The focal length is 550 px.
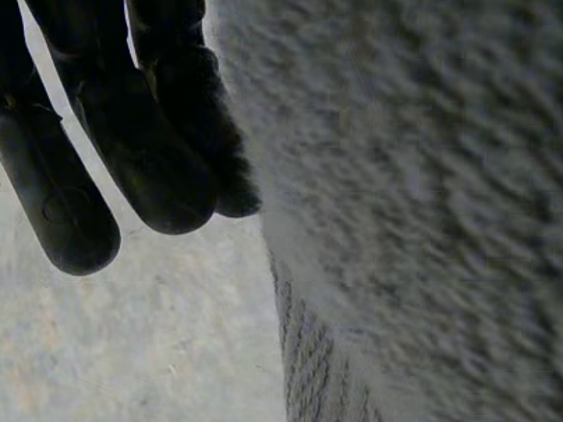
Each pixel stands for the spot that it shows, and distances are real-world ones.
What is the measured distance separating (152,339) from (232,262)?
0.374ft

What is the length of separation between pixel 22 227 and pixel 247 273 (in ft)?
0.744

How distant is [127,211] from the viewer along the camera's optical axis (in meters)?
0.529

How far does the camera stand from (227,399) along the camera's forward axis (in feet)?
1.811

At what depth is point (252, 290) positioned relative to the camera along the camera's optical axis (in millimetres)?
579

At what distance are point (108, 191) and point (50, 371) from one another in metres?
0.179

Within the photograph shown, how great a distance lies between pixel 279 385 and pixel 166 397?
124 millimetres

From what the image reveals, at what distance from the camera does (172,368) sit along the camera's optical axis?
0.532 m

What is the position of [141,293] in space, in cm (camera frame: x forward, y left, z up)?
(52.8, 13.9, -8.1)

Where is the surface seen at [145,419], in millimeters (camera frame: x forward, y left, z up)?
(514, 134, -206)

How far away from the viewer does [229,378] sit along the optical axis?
556 millimetres

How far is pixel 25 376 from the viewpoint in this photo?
1.557 feet

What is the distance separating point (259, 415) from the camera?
1.853 ft

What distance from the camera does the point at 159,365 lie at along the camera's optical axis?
0.527 m

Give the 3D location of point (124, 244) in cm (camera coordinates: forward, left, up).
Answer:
(52.7, 15.4, -3.3)

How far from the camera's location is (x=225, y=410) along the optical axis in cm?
55.0

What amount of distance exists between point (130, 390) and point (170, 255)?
139 mm
